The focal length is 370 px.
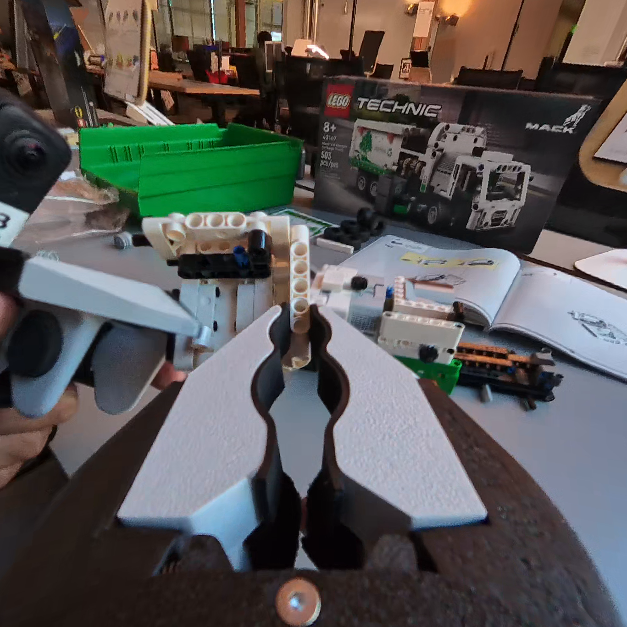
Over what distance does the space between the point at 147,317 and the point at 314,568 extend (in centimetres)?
14.8

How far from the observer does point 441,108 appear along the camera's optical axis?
0.533 meters

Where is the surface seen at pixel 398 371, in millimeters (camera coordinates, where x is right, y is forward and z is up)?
(22, 98, -16)

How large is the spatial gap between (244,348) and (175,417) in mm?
30

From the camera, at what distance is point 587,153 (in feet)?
1.581

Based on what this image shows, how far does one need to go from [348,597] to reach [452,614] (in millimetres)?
13

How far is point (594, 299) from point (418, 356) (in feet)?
0.986

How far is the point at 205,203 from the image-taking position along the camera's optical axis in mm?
563

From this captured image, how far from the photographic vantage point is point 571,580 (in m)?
0.053

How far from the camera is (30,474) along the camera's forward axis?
0.284m

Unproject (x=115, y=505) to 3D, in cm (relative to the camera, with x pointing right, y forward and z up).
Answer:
(-3.6, 6.2, -3.4)

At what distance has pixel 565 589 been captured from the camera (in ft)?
0.170

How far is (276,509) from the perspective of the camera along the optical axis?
19.0cm

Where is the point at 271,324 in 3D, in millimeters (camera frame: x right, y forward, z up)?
(-14, 119, -4)

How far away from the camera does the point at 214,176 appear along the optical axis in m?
0.551

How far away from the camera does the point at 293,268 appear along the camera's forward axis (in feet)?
0.476

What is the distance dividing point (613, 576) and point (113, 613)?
0.808 feet
